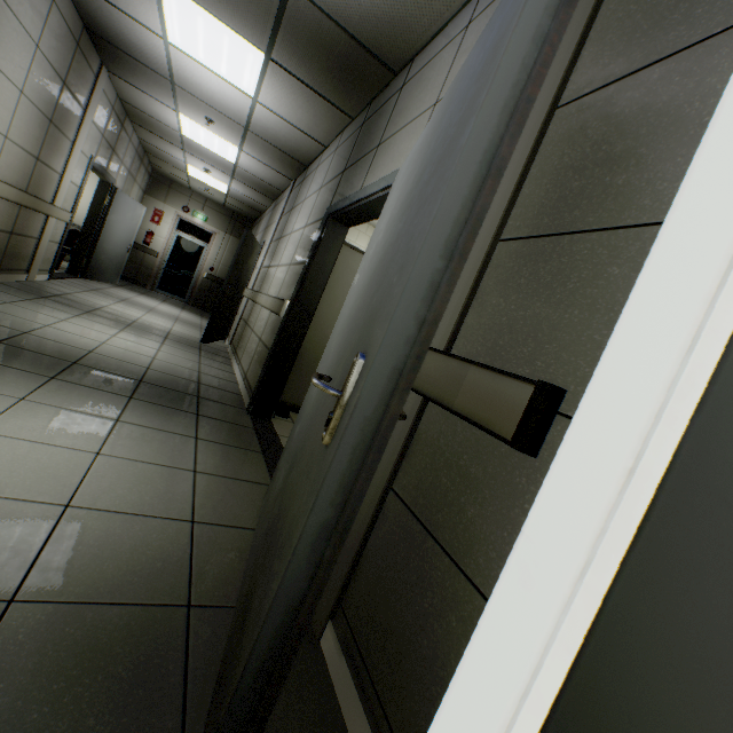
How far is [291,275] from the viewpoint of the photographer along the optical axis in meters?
4.17

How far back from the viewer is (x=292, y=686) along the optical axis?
118 cm

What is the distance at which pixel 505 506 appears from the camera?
938mm

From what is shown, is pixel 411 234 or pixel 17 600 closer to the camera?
pixel 411 234

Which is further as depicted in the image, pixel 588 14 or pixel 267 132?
pixel 267 132

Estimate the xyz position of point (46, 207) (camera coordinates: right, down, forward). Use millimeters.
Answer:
(-4442, -2201, 5086)

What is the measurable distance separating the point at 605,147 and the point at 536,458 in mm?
901

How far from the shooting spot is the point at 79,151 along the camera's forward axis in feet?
18.0

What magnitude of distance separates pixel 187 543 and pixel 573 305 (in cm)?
174

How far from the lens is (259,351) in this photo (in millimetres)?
4305

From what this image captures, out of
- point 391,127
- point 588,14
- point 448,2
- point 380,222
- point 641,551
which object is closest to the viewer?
point 641,551

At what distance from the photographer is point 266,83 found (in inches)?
157

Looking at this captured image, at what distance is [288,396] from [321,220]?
1.87 meters

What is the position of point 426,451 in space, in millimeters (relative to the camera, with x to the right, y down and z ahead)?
(207, 294, 1261)

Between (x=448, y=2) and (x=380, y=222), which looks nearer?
(x=380, y=222)

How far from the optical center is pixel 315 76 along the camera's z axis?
11.6 ft

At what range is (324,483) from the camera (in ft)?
2.40

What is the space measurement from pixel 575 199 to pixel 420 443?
898mm

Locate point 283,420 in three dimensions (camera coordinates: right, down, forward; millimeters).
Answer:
(-884, 579, 3900)

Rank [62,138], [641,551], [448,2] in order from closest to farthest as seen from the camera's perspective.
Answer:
[641,551] < [448,2] < [62,138]

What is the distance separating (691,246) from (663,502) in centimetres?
51

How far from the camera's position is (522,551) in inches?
33.0

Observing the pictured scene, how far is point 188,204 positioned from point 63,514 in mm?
11943
